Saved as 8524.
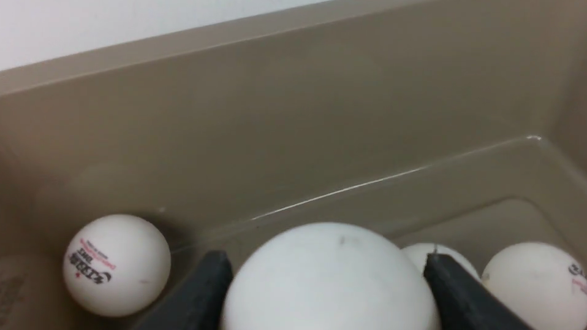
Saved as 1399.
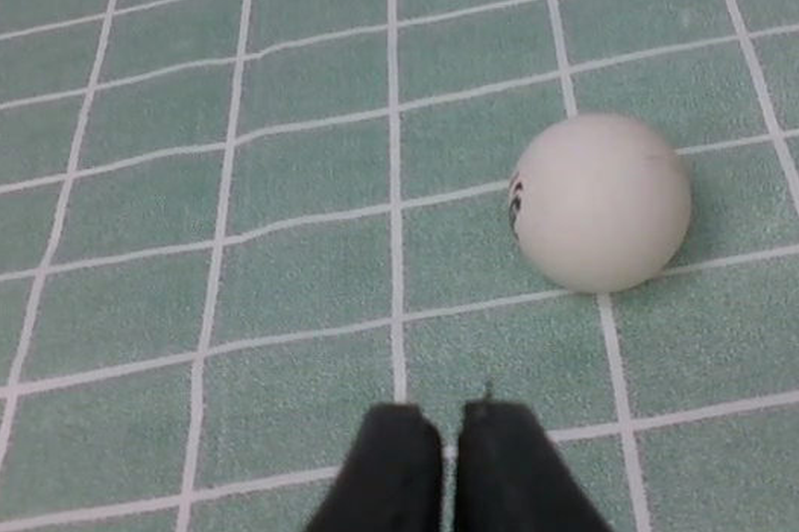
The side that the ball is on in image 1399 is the right.
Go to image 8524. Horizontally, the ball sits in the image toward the left.
